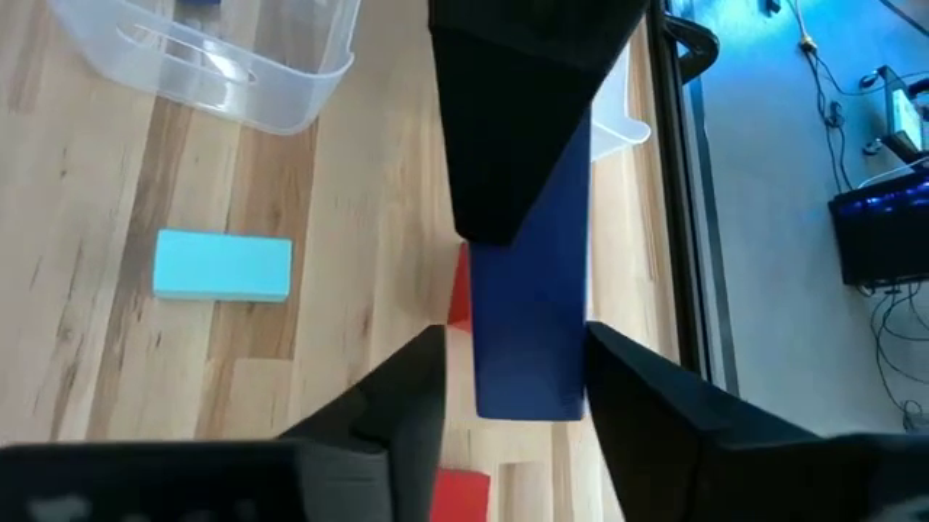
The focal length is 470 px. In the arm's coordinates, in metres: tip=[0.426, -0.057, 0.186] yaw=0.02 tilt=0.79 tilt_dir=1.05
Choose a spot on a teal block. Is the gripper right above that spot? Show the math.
Teal block: at (221, 267)
Spot straight below the gripper: (519, 342)
Gap right in the picture ≈ -0.069 m
Gap up in the picture ≈ 0.051 m
Picture right, in the arm's axes = (cos(yaw), sin(yaw)) = (cos(0.02), sin(0.02)) = (1.000, 0.020)
Picture up, in the arm's axes = (-sin(yaw), cos(yaw)) = (-0.020, 1.000)
Move = gap right × picture right + gap up × picture up = -0.069 × (1.000, 0.020) + 0.051 × (-0.020, 1.000) = (-0.070, 0.050) m
Goal = tip + move = (0.426, -0.057) + (-0.070, 0.050) = (0.356, -0.007) m
Distance to move = √((-0.070)² + 0.050²) = 0.086 m
Lined up (within 0.02 m)? 0.086 ≥ 0.02, so no
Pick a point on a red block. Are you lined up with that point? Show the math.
Red block: at (462, 486)
Spot straight below the gripper: (519, 342)
Gap right in the picture ≈ 0.075 m, ignoring height (the point only appears left of the landing spot because of the viewpoint)
Gap up in the picture ≈ -0.061 m
Picture right, in the arm's axes = (cos(yaw), sin(yaw)) = (cos(0.02), sin(0.02)) = (1.000, 0.020)
Picture up, in the arm's axes = (-sin(yaw), cos(yaw)) = (-0.020, 1.000)
Move = gap right × picture right + gap up × picture up = 0.075 × (1.000, 0.020) + (-0.061) × (-0.020, 1.000) = (0.076, -0.059) m
Goal = tip + move = (0.426, -0.057) + (0.076, -0.059) = (0.502, -0.116) m
Distance to move = √(0.076² + (-0.059)²) = 0.096 m
Lined up (within 0.02 m)? 0.096 ≥ 0.02, so no
